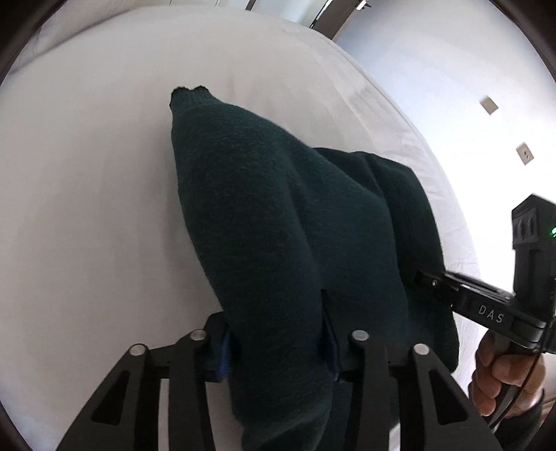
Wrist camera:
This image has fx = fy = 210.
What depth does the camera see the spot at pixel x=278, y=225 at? roughly 8.9 cm
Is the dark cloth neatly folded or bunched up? bunched up
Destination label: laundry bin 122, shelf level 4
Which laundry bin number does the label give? The label gives laundry bin 122.
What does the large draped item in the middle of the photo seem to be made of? soft fabric
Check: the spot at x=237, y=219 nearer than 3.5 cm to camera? no
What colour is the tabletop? white
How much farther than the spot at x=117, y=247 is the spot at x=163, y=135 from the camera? roughly 4.5 cm
